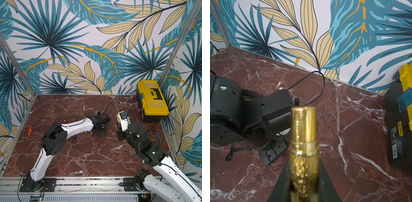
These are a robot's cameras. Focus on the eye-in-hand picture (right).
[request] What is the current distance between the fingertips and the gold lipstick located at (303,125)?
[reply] 4.3 centimetres
